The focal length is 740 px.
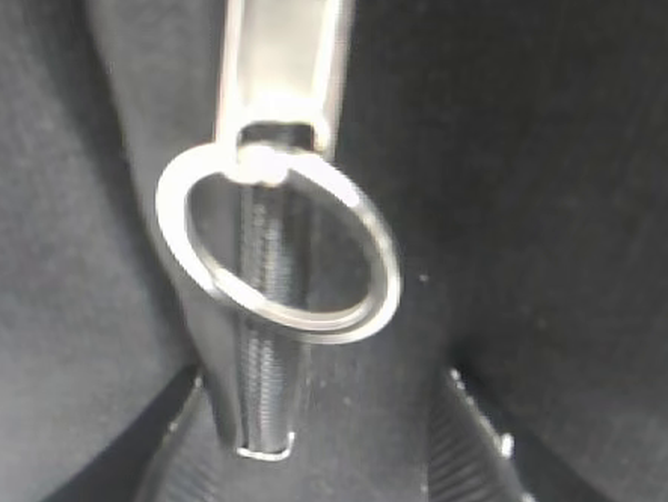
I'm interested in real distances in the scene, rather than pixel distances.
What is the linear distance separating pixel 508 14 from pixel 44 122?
0.057 m

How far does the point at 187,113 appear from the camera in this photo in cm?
8.6

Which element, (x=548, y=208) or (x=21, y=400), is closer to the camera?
(x=548, y=208)

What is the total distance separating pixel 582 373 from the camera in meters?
0.108

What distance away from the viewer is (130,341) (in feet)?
0.382

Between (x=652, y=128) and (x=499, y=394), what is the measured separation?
4.7cm

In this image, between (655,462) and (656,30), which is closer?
(656,30)

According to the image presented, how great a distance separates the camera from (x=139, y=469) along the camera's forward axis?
0.281 ft

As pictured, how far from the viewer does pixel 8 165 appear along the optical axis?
3.80 inches

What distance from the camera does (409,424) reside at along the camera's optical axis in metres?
0.120

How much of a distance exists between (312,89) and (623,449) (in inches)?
2.97

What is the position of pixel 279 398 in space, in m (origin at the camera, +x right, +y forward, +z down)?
(-0.008, 0.115, 0.023)

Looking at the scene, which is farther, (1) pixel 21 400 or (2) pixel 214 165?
(1) pixel 21 400

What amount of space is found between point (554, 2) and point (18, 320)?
8.8 cm

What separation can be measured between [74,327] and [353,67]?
2.46 inches

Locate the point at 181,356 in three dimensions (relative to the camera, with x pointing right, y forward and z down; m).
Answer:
(-0.024, 0.118, 0.017)

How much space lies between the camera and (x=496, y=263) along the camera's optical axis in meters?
0.099

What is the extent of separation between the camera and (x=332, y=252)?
99 mm

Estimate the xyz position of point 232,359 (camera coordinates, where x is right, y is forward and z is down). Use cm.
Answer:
(-1.5, 11.1, 1.6)

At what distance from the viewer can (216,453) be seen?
0.365 ft

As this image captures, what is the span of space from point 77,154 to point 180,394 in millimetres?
36
